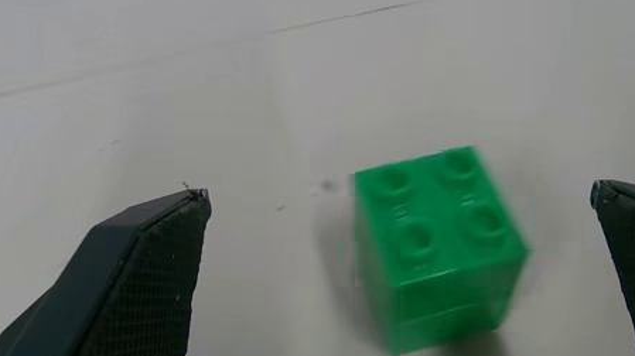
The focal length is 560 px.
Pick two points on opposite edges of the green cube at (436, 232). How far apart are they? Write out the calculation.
Real span ≈ 4.5 cm
Opposite edges: (417, 158), (463, 335)
Apparent span = √((463 - 417)² + (335 - 158)²) = 183 px
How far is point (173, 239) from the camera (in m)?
0.084
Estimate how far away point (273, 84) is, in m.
0.208
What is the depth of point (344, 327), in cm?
14.3
